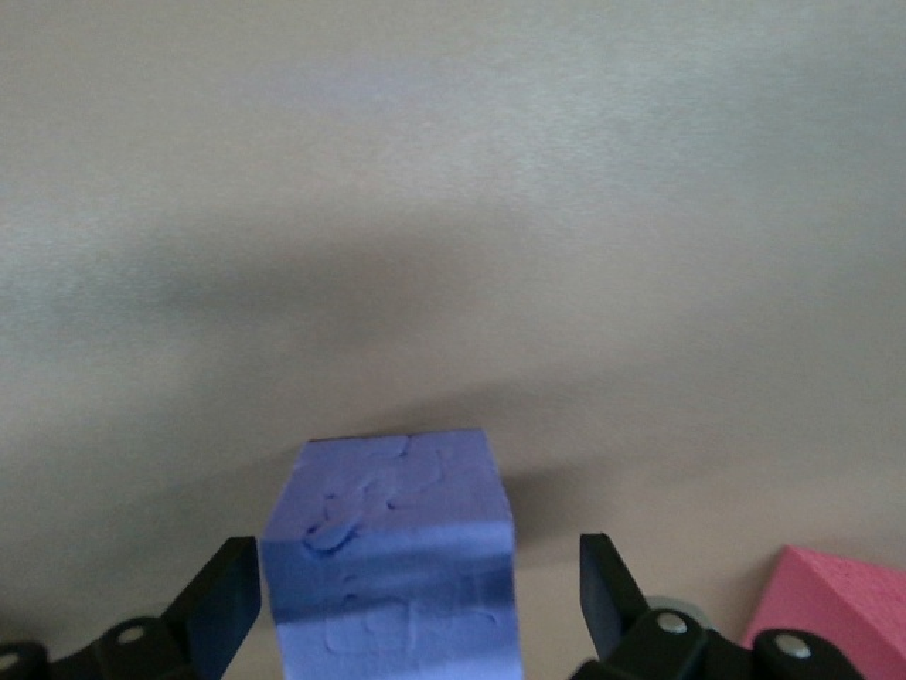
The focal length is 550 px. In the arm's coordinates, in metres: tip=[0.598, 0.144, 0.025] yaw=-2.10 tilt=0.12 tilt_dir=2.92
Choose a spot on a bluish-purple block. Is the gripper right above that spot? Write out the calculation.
Bluish-purple block: at (388, 546)
Where the gripper would land: (420, 541)
Offset right in the picture ~ -0.007 m
Offset up in the picture ~ 0.018 m
Picture right, in the arm's axes = (cos(yaw), sin(yaw)) = (cos(-2.10), sin(-2.10)) = (-0.505, -0.863)
Picture up, in the arm's axes = (-sin(yaw), cos(yaw)) = (0.863, -0.505)
Move = offset right * picture right + offset up * picture up = -0.007 * (-0.505, -0.863) + 0.018 * (0.863, -0.505) = (0.019, -0.003) m
Goal = tip + move = (0.598, 0.144) + (0.019, -0.003) = (0.617, 0.141) m
Distance to move = sqrt(0.019**2 + (-0.003)**2) = 0.019 m
Lined up (within 0.02 m)? 0.019 < 0.02, so yes
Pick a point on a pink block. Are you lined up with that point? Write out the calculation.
Pink block: at (847, 601)
Where the gripper would land: (420, 541)
Offset right in the picture ~ 0.143 m
Offset up in the picture ~ -0.032 m
Picture right, in the arm's axes = (cos(yaw), sin(yaw)) = (cos(-2.10), sin(-2.10)) = (-0.505, -0.863)
Picture up, in the arm's axes = (-sin(yaw), cos(yaw)) = (0.863, -0.505)
Move = offset right * picture right + offset up * picture up = 0.143 * (-0.505, -0.863) + (-0.032) * (0.863, -0.505) = (-0.100, -0.107) m
Goal = tip + move = (0.598, 0.144) + (-0.100, -0.107) = (0.498, 0.037) m
Distance to move = sqrt((-0.100)**2 + (-0.107)**2) = 0.146 m
Lined up (within 0.02 m)? 0.146 >= 0.02, so no
